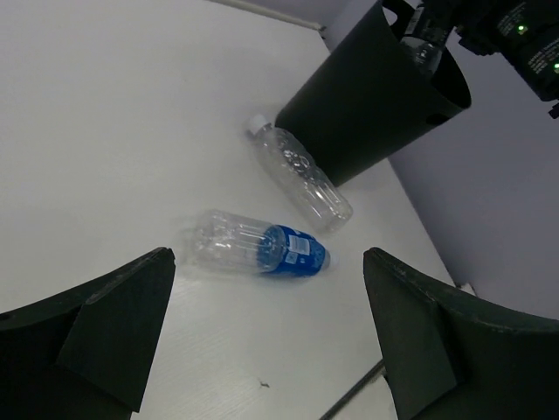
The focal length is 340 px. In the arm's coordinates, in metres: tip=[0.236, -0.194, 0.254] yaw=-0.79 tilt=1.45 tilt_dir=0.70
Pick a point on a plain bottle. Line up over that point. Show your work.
Plain bottle: at (302, 171)
Where the gripper would land: (131, 342)
Gap right in the picture: about 0.179 m
Gap up in the picture: about 0.253 m
Picture right, in the arm's axes = (cos(yaw), sin(yaw)) = (cos(-0.79), sin(-0.79)) = (0.704, -0.710)
Picture up, in the arm's axes = (-sin(yaw), cos(yaw)) = (0.710, 0.704)
Move = gap right * picture right + gap up * picture up = 0.179 * (0.704, -0.710) + 0.253 * (0.710, 0.704) = (0.306, 0.051) m
Goal = tip + move = (0.236, -0.194) + (0.306, 0.051) = (0.542, -0.143) m
Distance to move = sqrt(0.306^2 + 0.051^2) = 0.310 m
Lined up before the move (within 0.02 m)? 0.310 >= 0.02, so no
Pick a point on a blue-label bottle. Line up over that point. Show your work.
Blue-label bottle: at (261, 247)
Where the gripper would land: (131, 342)
Gap right in the picture: about 0.121 m
Gap up in the picture: about 0.119 m
Picture right, in the arm's axes = (cos(yaw), sin(yaw)) = (cos(-0.79), sin(-0.79)) = (0.704, -0.710)
Picture up, in the arm's axes = (-sin(yaw), cos(yaw)) = (0.710, 0.704)
Move = gap right * picture right + gap up * picture up = 0.121 * (0.704, -0.710) + 0.119 * (0.710, 0.704) = (0.170, -0.002) m
Goal = tip + move = (0.236, -0.194) + (0.170, -0.002) = (0.406, -0.196) m
Distance to move = sqrt(0.170^2 + (-0.002)^2) = 0.170 m
Lined up before the move (within 0.02 m)? 0.170 >= 0.02, so no
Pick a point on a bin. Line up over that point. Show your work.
Bin: at (367, 105)
Where the gripper would land: (131, 342)
Gap right in the picture: about 0.199 m
Gap up in the picture: about 0.296 m
Picture right, in the arm's axes = (cos(yaw), sin(yaw)) = (cos(-0.79), sin(-0.79)) = (0.704, -0.710)
Picture up, in the arm's axes = (-sin(yaw), cos(yaw)) = (0.710, 0.704)
Move = gap right * picture right + gap up * picture up = 0.199 * (0.704, -0.710) + 0.296 * (0.710, 0.704) = (0.350, 0.067) m
Goal = tip + move = (0.236, -0.194) + (0.350, 0.067) = (0.586, -0.127) m
Distance to move = sqrt(0.350^2 + 0.067^2) = 0.356 m
Lined up before the move (within 0.02 m)? 0.356 >= 0.02, so no
